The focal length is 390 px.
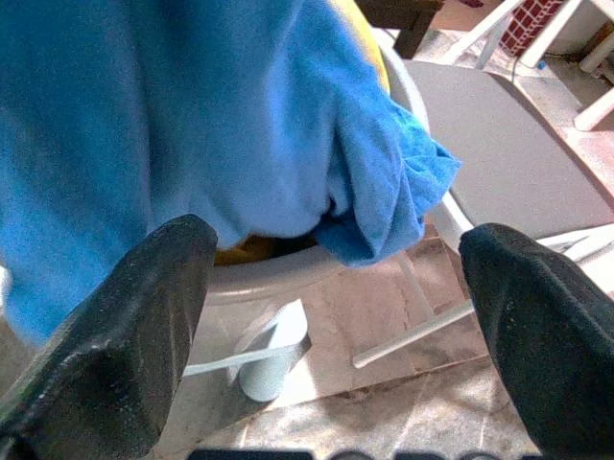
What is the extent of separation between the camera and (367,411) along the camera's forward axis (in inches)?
29.96

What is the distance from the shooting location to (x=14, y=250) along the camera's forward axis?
0.096 m

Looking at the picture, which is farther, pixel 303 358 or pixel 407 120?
pixel 303 358

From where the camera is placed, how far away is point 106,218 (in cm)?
10.3

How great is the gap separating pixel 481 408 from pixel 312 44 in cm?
89.6

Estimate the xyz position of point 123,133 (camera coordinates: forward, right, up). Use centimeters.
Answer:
(9.6, -4.6, 2.3)

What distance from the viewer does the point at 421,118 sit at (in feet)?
0.939

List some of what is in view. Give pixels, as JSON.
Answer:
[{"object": "hanging blue cloth", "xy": [222, 125]}]

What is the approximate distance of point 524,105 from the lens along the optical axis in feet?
2.433

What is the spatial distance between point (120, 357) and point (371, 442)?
79.3 centimetres

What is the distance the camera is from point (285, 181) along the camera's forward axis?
5.70 inches

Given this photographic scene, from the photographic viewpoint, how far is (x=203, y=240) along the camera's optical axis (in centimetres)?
9.4

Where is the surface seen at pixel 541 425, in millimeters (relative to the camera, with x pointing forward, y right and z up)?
(72, 43, -37)

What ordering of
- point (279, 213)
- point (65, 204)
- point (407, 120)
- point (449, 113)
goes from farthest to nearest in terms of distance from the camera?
point (449, 113) > point (407, 120) > point (279, 213) > point (65, 204)

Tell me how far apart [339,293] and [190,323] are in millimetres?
807

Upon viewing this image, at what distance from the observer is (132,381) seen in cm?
6.2

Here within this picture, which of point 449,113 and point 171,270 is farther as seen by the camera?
point 449,113

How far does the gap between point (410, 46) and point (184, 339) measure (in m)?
0.940
